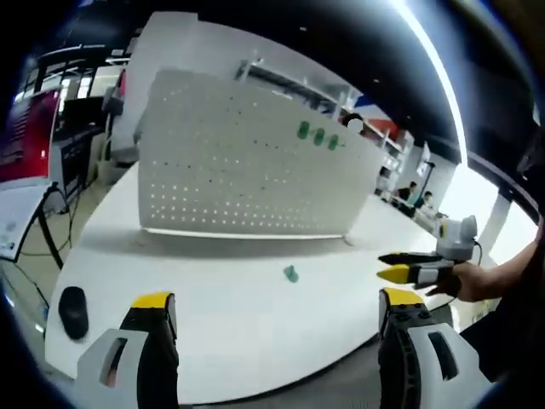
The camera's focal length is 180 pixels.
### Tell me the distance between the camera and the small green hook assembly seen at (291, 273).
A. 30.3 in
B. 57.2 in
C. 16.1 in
C

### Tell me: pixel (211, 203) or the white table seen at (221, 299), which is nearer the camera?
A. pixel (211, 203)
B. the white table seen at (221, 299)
B

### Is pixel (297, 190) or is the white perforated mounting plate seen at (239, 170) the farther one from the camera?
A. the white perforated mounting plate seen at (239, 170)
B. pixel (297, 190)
B

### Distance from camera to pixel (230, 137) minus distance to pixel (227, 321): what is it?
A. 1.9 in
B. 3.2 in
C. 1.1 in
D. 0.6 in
B

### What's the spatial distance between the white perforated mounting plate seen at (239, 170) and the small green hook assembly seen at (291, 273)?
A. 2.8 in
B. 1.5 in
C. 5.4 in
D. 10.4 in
D

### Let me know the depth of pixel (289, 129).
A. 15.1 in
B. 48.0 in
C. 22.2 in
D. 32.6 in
A

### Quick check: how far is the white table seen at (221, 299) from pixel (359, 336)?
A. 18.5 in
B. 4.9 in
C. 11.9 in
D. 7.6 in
C

